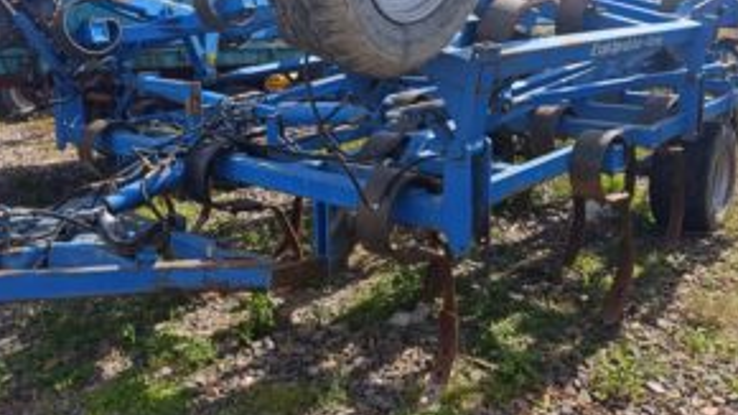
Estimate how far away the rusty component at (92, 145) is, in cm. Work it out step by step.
Opposite edges: (99, 118), (95, 174)
True size ≈ 31.5 cm
Size in pixels = √((99 - 95)² + (174 - 118)²) = 56 px
Focal length ≈ 680 px
Depth = focal length × true size / size in pixels = 680 × 31.5 / 56 = 382.5 cm
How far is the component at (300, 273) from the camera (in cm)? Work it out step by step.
Opposite edges: (272, 276), (322, 272)
True size ≈ 18.5 cm
Size in pixels = √((322 - 272)² + (276 - 272)²) = 50 px
Depth = focal length × true size / size in pixels = 680 × 18.5 / 50 = 251.6 cm
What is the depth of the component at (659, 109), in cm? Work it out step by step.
Opposite edges: (642, 107), (676, 107)
True size ≈ 23.0 cm
Size in pixels = 676 - 642 = 34 px
Depth = focal length × true size / size in pixels = 680 × 23.0 / 34 = 460.0 cm
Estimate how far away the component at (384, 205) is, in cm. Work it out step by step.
Opposite edges: (396, 167), (371, 251)
True size ≈ 31.3 cm
Size in pixels = √((396 - 371)² + (251 - 167)²) = 88 px
Depth = focal length × true size / size in pixels = 680 × 31.3 / 88 = 241.9 cm
